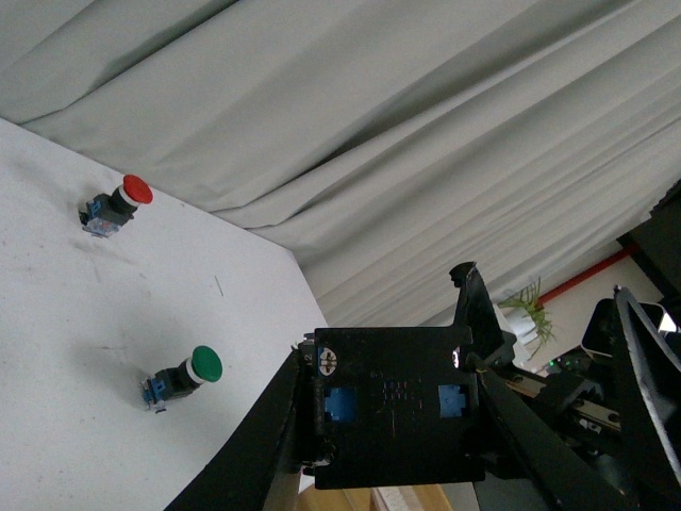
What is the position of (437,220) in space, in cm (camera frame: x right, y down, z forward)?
(23.2, -9.8, 102.3)

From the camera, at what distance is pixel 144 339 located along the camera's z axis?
0.460m

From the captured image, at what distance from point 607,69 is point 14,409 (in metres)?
1.101

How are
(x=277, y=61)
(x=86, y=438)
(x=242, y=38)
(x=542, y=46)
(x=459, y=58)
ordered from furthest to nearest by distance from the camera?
(x=542, y=46) → (x=459, y=58) → (x=277, y=61) → (x=242, y=38) → (x=86, y=438)

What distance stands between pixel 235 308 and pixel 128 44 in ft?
1.264

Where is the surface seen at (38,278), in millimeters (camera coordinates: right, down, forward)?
(-278, 15, 385)

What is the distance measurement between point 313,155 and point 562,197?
40.37 inches

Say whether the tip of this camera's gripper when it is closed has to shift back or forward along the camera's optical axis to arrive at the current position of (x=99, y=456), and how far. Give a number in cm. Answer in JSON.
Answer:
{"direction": "forward", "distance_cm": 24.1}

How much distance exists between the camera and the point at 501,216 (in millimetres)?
1264

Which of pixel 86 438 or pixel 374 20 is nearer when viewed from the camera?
pixel 86 438

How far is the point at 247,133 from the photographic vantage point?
0.610 meters

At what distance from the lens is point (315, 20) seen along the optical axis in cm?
48.6

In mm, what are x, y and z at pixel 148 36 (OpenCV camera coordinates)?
(-194, -225, 421)

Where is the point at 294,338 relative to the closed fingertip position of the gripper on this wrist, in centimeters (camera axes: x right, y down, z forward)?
(-9.8, 12.3, 69.9)

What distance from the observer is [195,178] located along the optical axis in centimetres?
65.3

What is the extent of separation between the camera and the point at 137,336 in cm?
45.2

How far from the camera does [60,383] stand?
13.70 inches

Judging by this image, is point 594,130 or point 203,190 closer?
point 203,190

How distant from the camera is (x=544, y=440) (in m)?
0.071

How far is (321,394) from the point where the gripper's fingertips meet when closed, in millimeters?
24

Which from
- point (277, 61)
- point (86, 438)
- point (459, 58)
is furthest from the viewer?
point (459, 58)

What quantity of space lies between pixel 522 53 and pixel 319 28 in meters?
0.399

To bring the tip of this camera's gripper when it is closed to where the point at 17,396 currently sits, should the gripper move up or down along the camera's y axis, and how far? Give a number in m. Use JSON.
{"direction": "down", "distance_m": 0.079}

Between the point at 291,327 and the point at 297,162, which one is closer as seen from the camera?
the point at 297,162

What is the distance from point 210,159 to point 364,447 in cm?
61.4

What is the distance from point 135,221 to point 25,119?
161 millimetres

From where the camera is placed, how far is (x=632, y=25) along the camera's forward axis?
28.96 inches
